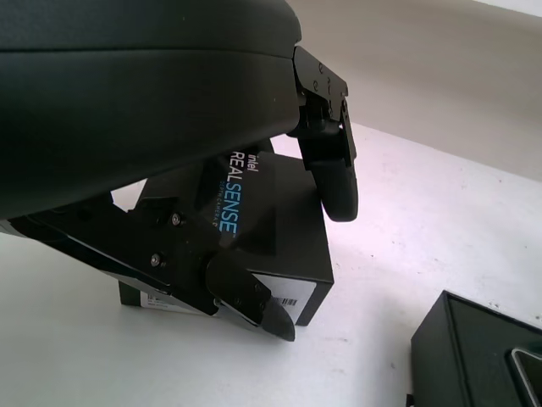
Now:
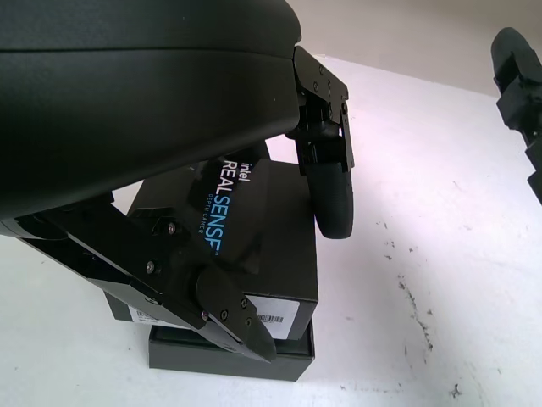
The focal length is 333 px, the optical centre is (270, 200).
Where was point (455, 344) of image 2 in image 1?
out of view
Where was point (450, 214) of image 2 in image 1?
out of view
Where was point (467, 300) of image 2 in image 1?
out of view
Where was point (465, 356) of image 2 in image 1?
out of view
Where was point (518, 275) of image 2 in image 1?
out of view
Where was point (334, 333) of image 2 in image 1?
out of view
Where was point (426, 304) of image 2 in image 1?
out of view
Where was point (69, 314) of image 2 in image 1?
[287, 381]
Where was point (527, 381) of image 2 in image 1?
out of view
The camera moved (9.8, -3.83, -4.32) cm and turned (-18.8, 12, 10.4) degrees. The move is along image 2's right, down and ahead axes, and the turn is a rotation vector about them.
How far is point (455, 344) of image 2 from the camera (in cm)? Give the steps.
Same point in image 1: out of view, so can't triangulate
Estimated depth ≈ 23.6 cm
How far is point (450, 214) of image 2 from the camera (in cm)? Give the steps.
Same point in image 1: out of view, so can't triangulate
Estimated depth ≈ 33.2 cm
